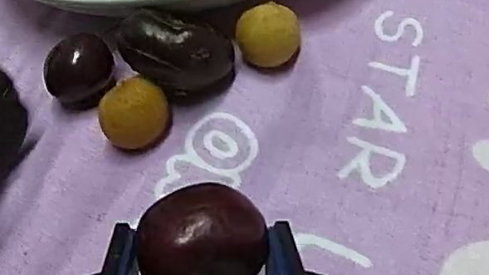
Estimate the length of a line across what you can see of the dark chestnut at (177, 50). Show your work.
True span: about 2.8 cm
Opposite edges: (152, 82), (200, 22)
Span in the image = sqrt((200 - 152)^2 + (82 - 22)^2) = 77 px
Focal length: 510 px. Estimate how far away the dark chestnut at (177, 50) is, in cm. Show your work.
Depth = focal length * true span / span in the image = 510 * 2.8 / 77 = 18.5 cm
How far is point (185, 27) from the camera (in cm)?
18.2
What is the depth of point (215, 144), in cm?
18.0
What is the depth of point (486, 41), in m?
0.18
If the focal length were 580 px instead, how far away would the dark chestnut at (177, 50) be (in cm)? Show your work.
Depth = focal length * true span / span in the image = 580 * 2.8 / 77 = 21.1 cm
